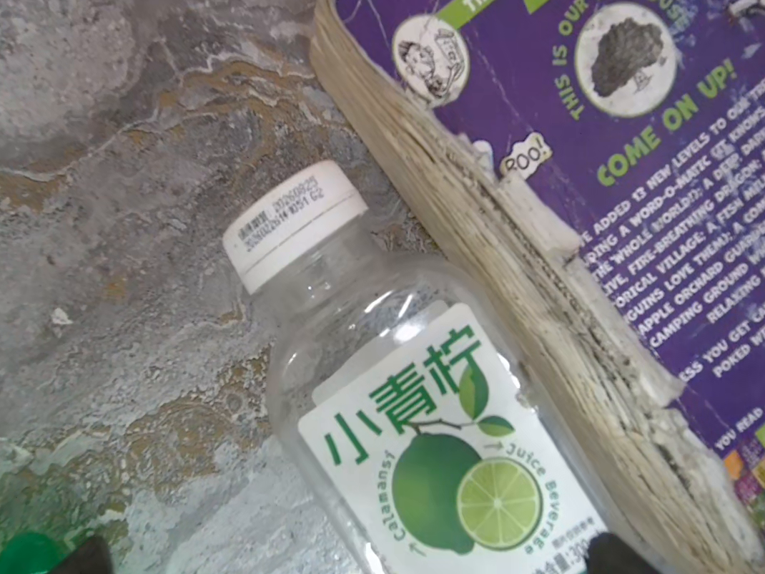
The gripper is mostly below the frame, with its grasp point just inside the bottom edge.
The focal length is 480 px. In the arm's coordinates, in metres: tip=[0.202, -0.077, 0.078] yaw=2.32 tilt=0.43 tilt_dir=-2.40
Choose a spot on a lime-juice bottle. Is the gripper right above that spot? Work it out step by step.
Lime-juice bottle: at (436, 455)
Spot straight below the gripper: (357, 497)
Error right in the picture ≈ 0.020 m
Error up in the picture ≈ 0.010 m
Picture right, in the arm's axes = (cos(yaw), sin(yaw)) = (cos(2.32), sin(2.32)) = (-0.681, 0.732)
Picture up, in the arm's axes = (-sin(yaw), cos(yaw)) = (-0.732, -0.681)
Move = error right × picture right + error up × picture up = 0.020 × (-0.681, 0.732) + 0.010 × (-0.732, -0.681) = (-0.021, 0.008) m
Target = tip + move = (0.202, -0.077) + (-0.021, 0.008) = (0.181, -0.069) m
Distance to move = √((-0.021)² + 0.008²) = 0.022 m
Lined up (within 0.02 m)? 0.022 ≥ 0.02, so no
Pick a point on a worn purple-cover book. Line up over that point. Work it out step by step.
Worn purple-cover book: at (603, 20)
Spot straight below the gripper: (357, 497)
Error right in the picture ≈ 0.069 m
Error up in the picture ≈ 0.121 m
Picture right, in the arm's axes = (cos(yaw), sin(yaw)) = (cos(2.32), sin(2.32)) = (-0.681, 0.732)
Picture up, in the arm's axes = (-sin(yaw), cos(yaw)) = (-0.732, -0.681)
Move = error right × picture right + error up × picture up = 0.069 × (-0.681, 0.732) + 0.121 × (-0.732, -0.681) = (-0.136, -0.032) m
Target = tip + move = (0.202, -0.077) + (-0.136, -0.032) = (0.066, -0.109) m
Distance to move = √((-0.136)² + (-0.032)²) = 0.140 m
Lined up already (within 0.02 m)? 0.140 ≥ 0.02, so no
